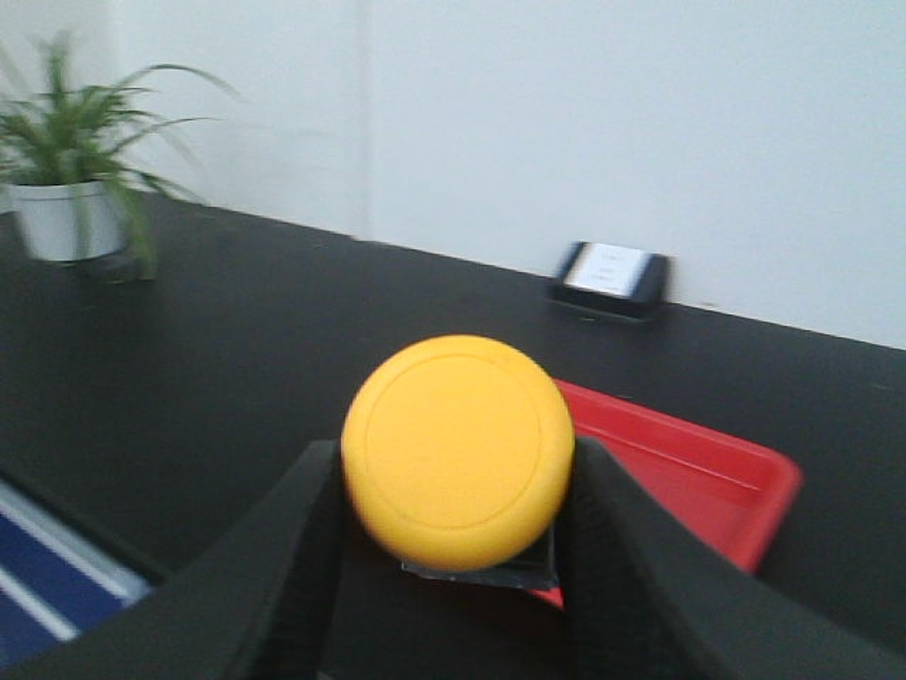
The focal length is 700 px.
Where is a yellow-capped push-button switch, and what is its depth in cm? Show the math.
Location: (457, 431)
Edges: (343, 453), (571, 453)
Size in the image = 571 - 343 = 228 px
Real size ≈ 3.6 cm
Depth = focal length × real size / size in the image = 700 × 3.6 / 228 = 11.1 cm
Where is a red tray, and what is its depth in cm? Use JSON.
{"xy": [725, 485], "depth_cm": 60.5}
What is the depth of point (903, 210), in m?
0.810
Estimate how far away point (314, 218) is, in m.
1.389
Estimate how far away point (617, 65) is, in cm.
94.6
